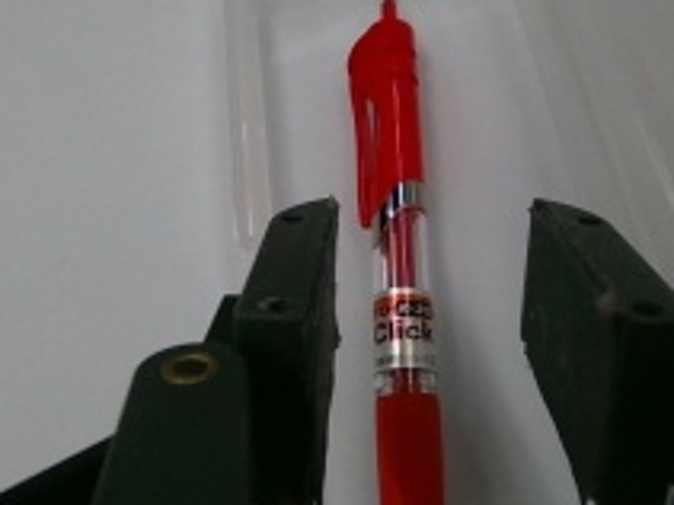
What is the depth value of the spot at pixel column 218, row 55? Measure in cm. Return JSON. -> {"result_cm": 18.1}
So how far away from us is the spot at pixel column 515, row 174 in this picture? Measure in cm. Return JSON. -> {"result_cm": 15.0}
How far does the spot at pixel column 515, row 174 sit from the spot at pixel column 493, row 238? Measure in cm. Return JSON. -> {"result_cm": 1.6}
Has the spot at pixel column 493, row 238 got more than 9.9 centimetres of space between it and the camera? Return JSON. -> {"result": true}
